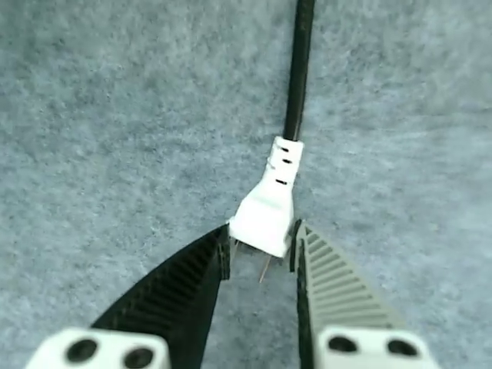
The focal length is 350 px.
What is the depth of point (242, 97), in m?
0.111
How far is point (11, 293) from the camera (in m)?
0.147
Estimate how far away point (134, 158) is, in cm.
12.1
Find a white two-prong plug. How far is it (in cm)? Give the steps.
Pixel: (262, 222)
Opposite edges: (253, 246), (299, 141)
Size in the image = √((299 - 253)² + (246 - 141)²) = 115 px
Real size ≈ 3.9 cm
Distance = focal length × real size / size in the image = 350 × 3.9 / 115 = 11.9 cm
